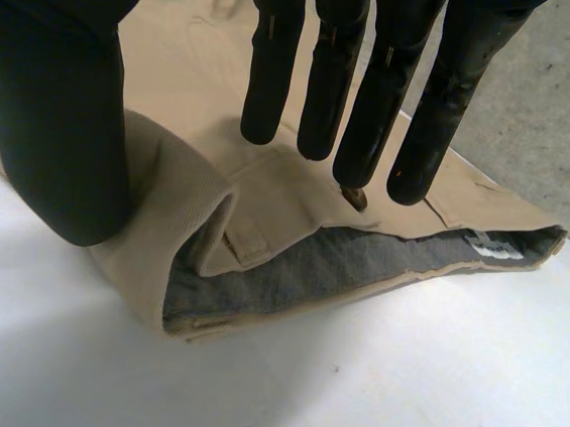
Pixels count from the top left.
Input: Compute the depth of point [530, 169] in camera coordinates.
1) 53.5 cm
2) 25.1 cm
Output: 1
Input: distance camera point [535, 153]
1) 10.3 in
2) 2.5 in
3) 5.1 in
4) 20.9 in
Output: 4
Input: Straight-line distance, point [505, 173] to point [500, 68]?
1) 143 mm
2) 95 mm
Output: 1
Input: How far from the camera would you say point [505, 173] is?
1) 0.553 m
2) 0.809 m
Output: 1
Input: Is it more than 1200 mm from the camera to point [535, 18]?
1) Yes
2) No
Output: 2
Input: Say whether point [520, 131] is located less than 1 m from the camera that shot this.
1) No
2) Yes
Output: 2
